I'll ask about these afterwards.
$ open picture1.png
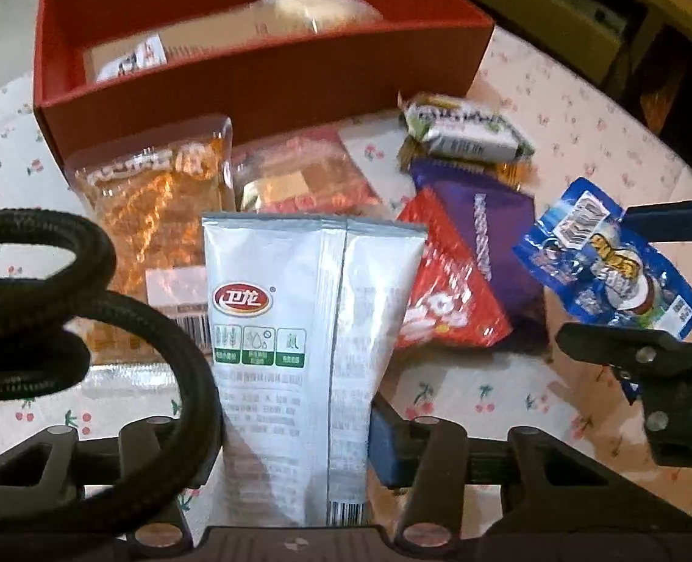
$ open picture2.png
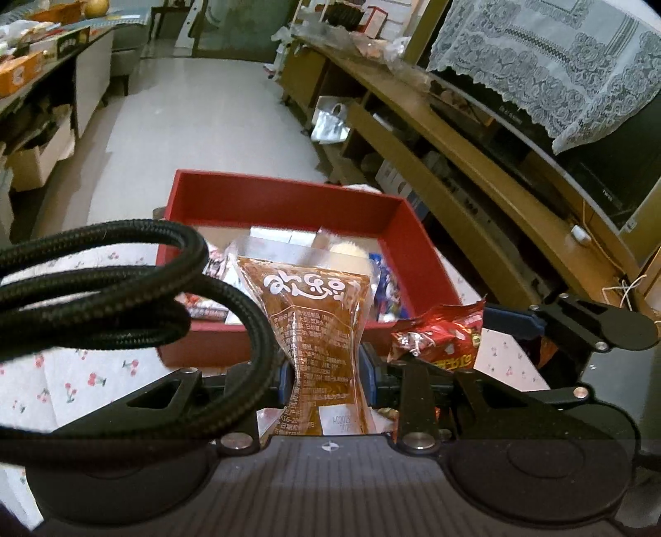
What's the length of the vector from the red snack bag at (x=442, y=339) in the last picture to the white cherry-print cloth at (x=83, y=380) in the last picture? About 0.271 m apart.
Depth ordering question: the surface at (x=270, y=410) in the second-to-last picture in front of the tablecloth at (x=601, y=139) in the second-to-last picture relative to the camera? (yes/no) yes
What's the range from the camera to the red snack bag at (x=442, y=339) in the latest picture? 0.168 m, roughly.
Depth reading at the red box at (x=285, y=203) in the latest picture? It's about 0.341 m away.
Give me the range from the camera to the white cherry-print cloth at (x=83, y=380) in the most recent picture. Approximately 0.181 m.
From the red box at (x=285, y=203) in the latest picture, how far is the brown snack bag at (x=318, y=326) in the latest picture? I'd say 0.235 m.
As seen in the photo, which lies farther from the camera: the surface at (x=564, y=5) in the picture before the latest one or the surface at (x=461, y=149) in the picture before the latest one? It's the surface at (x=564, y=5) in the picture before the latest one.
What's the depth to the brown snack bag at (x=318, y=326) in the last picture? The depth is 0.137 m.
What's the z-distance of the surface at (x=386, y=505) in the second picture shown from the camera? Depth: 0.040 m.
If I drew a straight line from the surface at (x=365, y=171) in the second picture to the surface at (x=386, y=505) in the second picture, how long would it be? ~0.896 m
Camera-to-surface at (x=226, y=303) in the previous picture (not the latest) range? The depth is 0.131 m.
